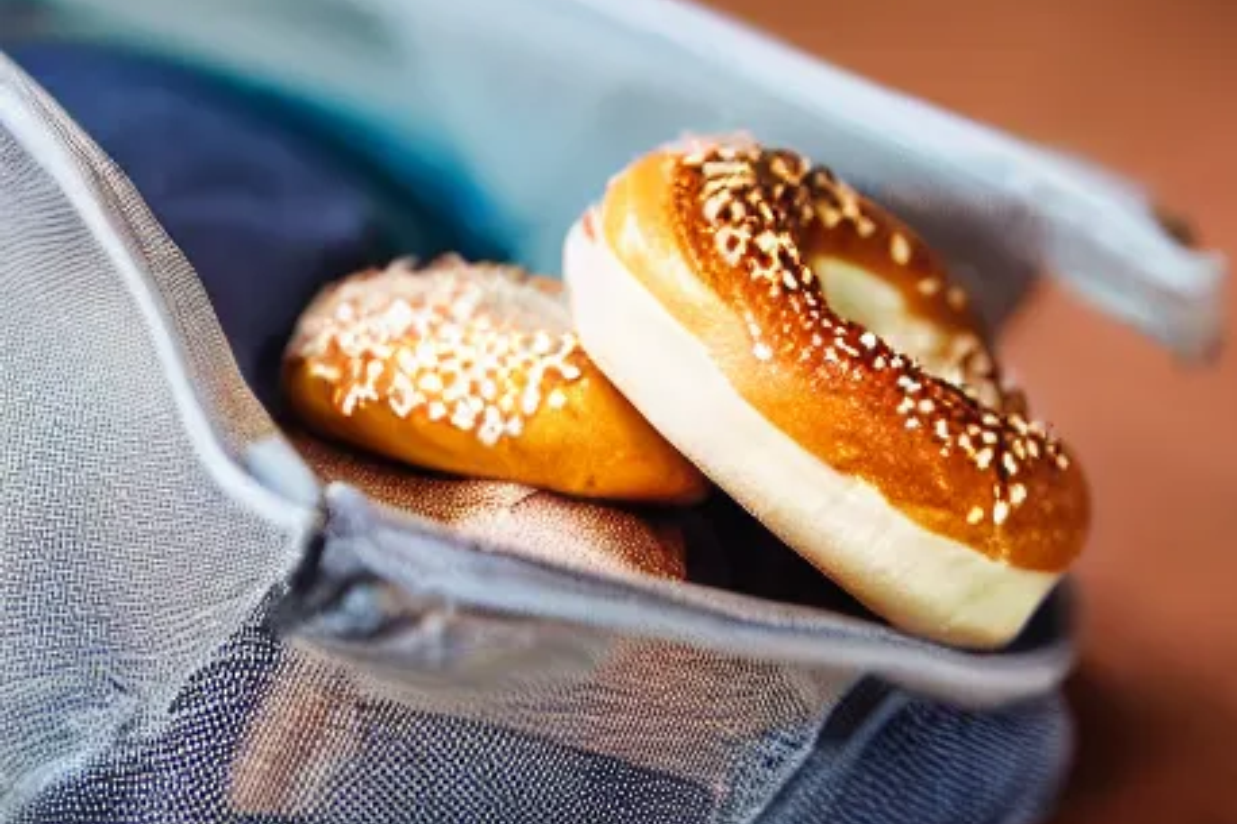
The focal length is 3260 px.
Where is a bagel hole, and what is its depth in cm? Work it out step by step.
Position in the image: (879, 309)
Endpoints: (811, 260), (946, 355)
Size in the image = √((946 - 811)² + (355 - 260)²) = 165 px
Physical size ≈ 3.0 cm
Distance = focal length × physical size / size in the image = 3260 × 3.0 / 165 = 59.3 cm
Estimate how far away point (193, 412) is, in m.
0.50
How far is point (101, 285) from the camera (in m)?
0.52
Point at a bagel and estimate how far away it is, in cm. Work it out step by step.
Position in the image: (830, 382)
Endpoints: (619, 176), (1046, 593)
Size in the image = √((1046 - 619)² + (593 - 176)²) = 597 px
Physical size ≈ 10.0 cm
Distance = focal length × physical size / size in the image = 3260 × 10.0 / 597 = 54.6 cm
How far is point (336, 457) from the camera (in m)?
0.57
